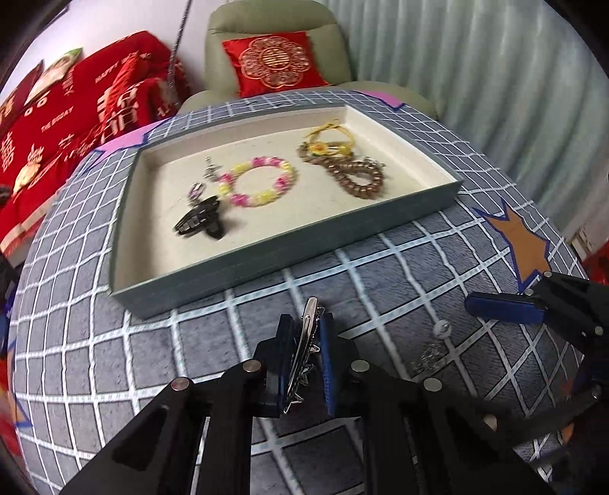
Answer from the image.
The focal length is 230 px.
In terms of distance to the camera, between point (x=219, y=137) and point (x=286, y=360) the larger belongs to point (x=219, y=137).
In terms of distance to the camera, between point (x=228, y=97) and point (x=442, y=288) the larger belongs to point (x=228, y=97).
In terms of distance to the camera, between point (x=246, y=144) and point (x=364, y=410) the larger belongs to point (x=246, y=144).
